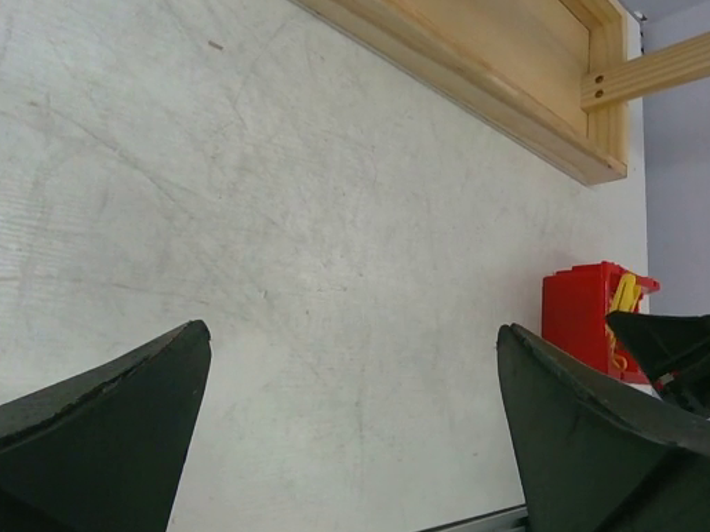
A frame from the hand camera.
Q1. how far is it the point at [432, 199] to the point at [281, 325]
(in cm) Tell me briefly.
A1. distance from the point at [432, 199] to the point at [281, 325] is roughly 19.4 cm

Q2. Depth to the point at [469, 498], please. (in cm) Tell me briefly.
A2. In this image, the depth of the point at [469, 498] is roughly 49.1 cm.

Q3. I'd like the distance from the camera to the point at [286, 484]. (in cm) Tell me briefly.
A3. The point at [286, 484] appears at a camera distance of 37.0 cm.

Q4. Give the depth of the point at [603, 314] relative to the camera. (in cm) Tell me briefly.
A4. Seen from the camera, the point at [603, 314] lies at a depth of 53.6 cm.

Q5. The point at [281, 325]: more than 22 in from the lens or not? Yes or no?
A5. no

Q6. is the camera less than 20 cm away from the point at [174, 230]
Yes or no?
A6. no

